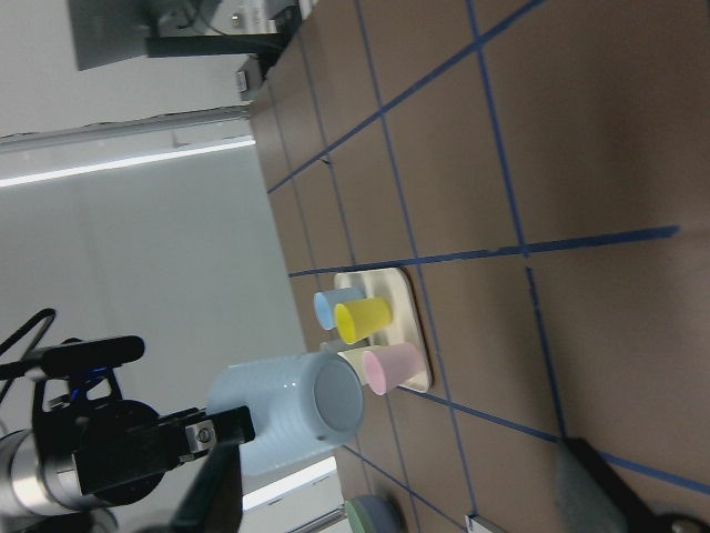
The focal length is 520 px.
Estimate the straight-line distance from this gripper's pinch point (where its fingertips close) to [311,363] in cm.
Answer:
20.1

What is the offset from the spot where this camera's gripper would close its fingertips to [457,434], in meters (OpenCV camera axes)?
(0.140, 0.197, 0.622)

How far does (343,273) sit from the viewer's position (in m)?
0.96

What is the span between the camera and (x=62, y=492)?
0.33 meters

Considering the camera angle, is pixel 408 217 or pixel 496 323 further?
pixel 408 217

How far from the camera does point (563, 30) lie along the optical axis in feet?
1.50

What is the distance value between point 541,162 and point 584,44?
113 mm

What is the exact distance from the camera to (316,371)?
0.35 metres

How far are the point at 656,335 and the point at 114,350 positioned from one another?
0.46 meters

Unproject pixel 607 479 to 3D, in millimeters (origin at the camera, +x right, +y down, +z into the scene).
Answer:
(58, 49, 120)

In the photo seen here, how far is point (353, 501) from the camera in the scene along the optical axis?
1099mm

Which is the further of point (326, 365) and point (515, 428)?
point (515, 428)

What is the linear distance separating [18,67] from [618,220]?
1.57 meters

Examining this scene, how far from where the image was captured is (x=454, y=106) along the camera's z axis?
1.969ft

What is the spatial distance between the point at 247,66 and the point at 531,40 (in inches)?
30.29

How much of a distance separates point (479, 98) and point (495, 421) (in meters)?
0.42

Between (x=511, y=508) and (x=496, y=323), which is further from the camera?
(x=511, y=508)

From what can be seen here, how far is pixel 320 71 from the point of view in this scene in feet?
2.78

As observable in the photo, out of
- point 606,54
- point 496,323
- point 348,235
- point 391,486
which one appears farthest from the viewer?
point 391,486

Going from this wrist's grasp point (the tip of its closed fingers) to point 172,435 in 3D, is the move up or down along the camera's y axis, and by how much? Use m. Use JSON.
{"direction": "down", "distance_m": 0.046}

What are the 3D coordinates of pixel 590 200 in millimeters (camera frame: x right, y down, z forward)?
(217, -61, 479)

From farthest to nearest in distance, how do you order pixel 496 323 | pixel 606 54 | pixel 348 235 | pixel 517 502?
pixel 348 235, pixel 517 502, pixel 496 323, pixel 606 54

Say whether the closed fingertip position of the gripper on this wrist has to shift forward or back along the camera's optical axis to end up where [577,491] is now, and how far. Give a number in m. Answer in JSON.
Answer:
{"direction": "back", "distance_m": 0.029}

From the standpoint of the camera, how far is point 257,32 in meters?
1.06

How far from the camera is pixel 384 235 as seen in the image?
2.659 feet

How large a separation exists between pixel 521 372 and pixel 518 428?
85mm

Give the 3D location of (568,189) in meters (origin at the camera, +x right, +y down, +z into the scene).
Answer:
(0.203, -0.074, 0.497)
